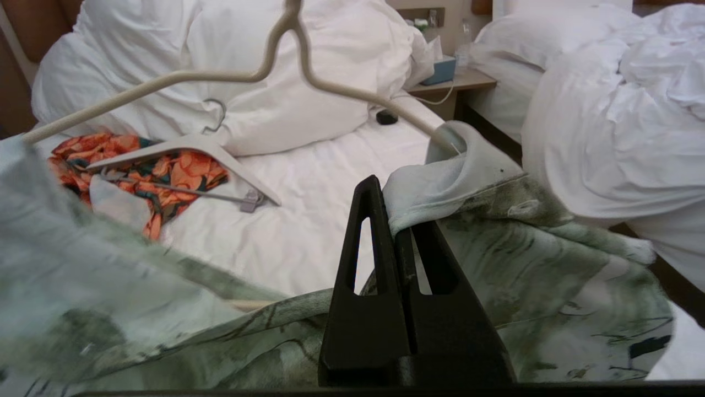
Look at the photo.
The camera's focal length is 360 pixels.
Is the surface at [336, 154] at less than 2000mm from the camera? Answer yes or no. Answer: yes
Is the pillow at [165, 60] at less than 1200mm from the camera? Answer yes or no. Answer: yes
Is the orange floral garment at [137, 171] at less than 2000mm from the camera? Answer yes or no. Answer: yes
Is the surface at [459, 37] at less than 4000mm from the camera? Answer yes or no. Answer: yes
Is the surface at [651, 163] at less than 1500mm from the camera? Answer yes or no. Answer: yes
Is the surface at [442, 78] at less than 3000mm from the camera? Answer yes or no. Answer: yes
